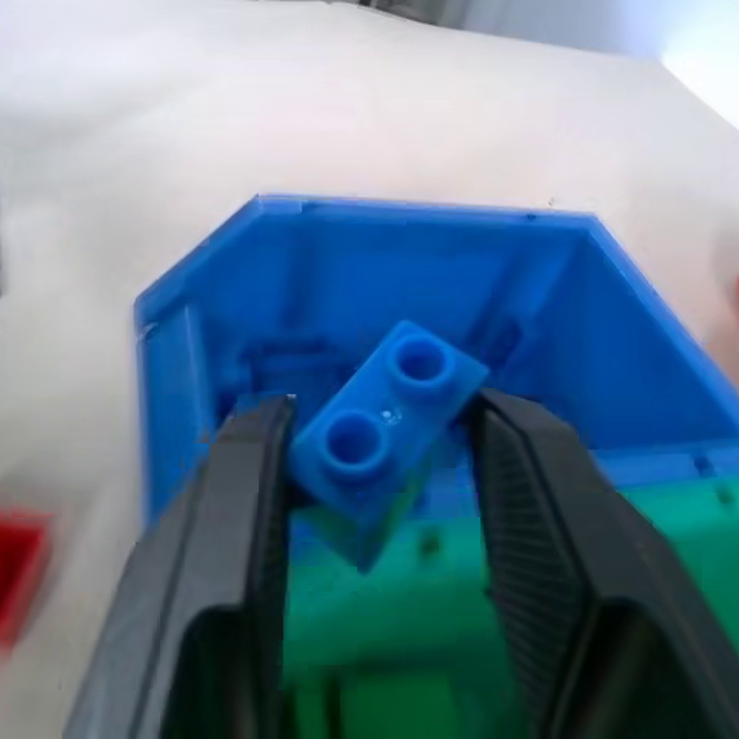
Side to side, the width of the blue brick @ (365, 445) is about 1.6 centimetres.
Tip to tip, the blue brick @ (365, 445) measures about 3.1 centimetres.
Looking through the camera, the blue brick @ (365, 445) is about 8.8 centimetres away.
